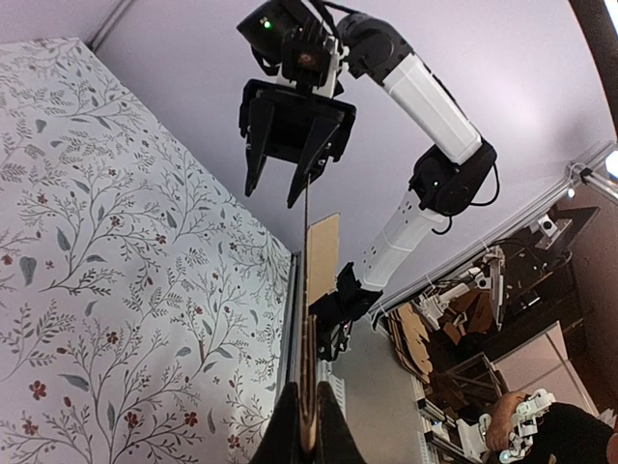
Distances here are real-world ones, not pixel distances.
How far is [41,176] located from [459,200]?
0.564 meters

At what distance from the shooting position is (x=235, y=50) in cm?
60.8

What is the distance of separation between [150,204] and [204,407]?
0.302 m

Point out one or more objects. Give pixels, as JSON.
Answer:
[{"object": "person", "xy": [542, 426]}]

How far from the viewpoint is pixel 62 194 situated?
1.081 feet

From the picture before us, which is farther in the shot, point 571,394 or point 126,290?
point 571,394

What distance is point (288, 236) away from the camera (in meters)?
0.822

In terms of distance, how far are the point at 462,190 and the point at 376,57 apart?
234 millimetres

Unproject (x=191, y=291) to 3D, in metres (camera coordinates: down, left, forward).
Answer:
(0.091, 0.160, 0.436)

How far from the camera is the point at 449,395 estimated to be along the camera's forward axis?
9.266ft

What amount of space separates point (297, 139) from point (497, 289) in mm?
748

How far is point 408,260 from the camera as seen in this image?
33.84 inches

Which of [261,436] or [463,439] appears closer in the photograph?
[261,436]

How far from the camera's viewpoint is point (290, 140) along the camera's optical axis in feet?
0.978

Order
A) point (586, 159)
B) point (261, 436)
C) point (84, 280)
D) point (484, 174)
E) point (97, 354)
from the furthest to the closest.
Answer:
point (586, 159), point (484, 174), point (261, 436), point (84, 280), point (97, 354)

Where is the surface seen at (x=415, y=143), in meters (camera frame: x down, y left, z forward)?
(-0.186, -0.246, 0.699)

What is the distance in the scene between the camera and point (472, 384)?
9.491ft

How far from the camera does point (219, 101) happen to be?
0.659 meters
